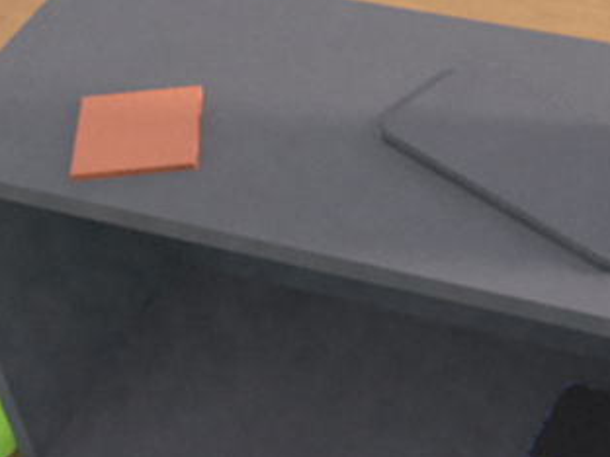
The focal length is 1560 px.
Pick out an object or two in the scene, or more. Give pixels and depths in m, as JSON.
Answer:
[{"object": "tile", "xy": [137, 133], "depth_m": 0.782}, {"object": "phone", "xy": [548, 165], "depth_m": 0.720}]

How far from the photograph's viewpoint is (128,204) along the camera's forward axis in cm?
75.1

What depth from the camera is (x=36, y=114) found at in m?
0.812

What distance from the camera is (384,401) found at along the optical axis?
95.7cm

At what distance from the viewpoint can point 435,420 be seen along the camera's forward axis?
940 mm
